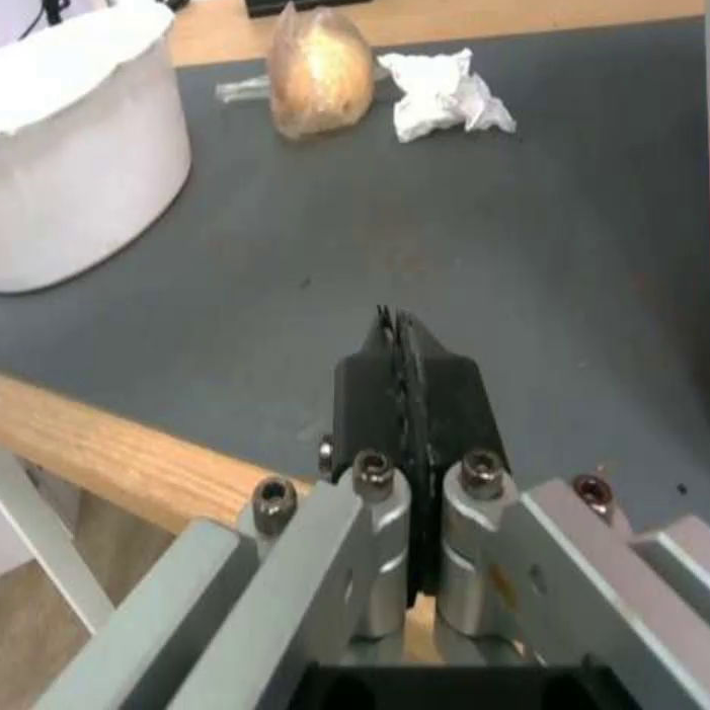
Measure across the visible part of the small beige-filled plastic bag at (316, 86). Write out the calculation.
Actual span ≈ 9.4 cm
Edge pixels: (269, 46), (357, 121)
Span in pixels = sqrt((357 - 269)^2 + (121 - 46)^2) = 116 px
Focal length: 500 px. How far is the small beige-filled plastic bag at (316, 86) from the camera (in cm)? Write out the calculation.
Distance = focal length * actual span / span in pixels = 500 * 9.4 / 116 = 40.5 cm
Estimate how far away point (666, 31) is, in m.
0.41
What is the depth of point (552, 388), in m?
0.22
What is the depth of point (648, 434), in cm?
19.4
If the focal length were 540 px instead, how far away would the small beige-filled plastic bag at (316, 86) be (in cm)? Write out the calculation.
Distance = focal length * actual span / span in pixels = 540 * 9.4 / 116 = 43.8 cm
